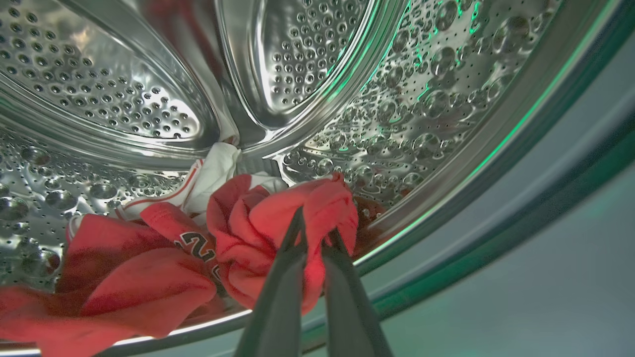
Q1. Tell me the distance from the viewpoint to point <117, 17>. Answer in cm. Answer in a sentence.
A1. Point <117, 17> lies at roughly 21.0 cm from the camera.

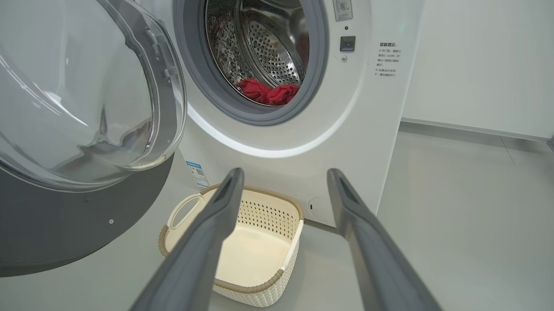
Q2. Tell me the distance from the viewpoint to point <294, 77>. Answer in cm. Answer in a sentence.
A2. Point <294, 77> lies at roughly 74.4 cm from the camera.

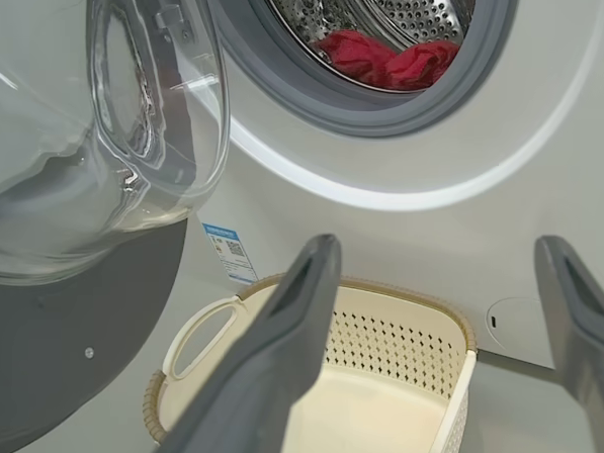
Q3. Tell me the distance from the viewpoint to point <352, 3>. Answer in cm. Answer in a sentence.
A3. Point <352, 3> lies at roughly 79.5 cm from the camera.

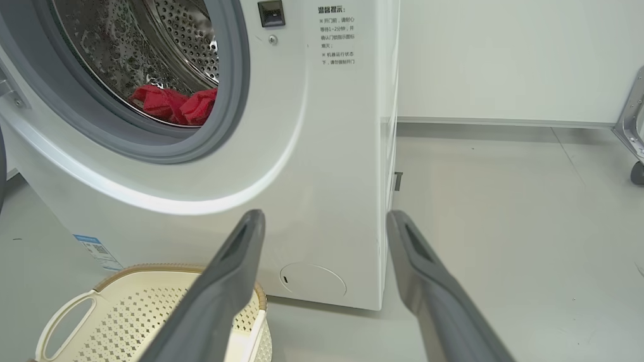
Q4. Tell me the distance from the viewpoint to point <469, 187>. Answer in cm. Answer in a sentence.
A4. Point <469, 187> lies at roughly 78.7 cm from the camera.

